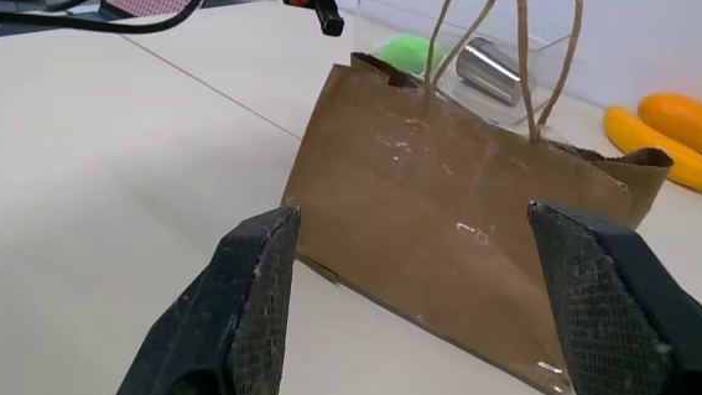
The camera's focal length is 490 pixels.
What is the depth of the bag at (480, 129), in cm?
27.7
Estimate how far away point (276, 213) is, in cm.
9.3
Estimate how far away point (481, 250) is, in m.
0.28
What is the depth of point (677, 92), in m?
0.60
